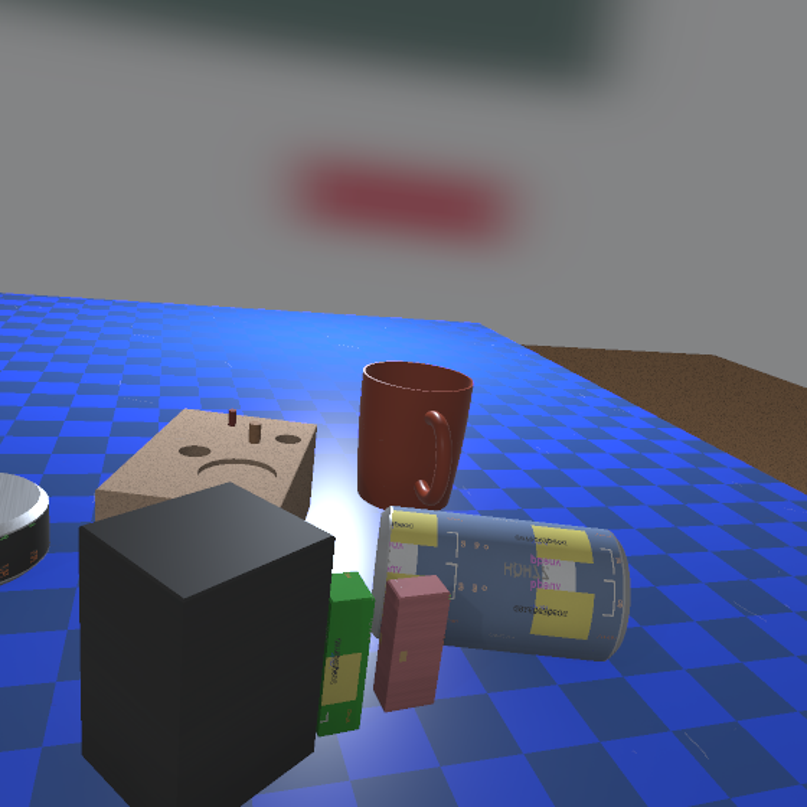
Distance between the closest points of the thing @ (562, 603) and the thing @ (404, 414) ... 63 mm
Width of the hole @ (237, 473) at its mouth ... 42 mm
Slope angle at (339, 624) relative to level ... 90 degrees
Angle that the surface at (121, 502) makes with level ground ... 90 degrees
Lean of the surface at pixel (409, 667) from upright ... 0 degrees
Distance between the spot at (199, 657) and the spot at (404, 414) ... 277 mm
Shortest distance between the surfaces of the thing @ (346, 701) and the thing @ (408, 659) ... 14 mm
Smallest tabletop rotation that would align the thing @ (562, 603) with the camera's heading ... 88 degrees
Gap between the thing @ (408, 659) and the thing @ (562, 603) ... 8 mm
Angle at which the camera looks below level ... 17 degrees
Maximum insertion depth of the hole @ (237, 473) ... 3 mm
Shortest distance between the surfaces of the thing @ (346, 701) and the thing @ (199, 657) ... 7 mm
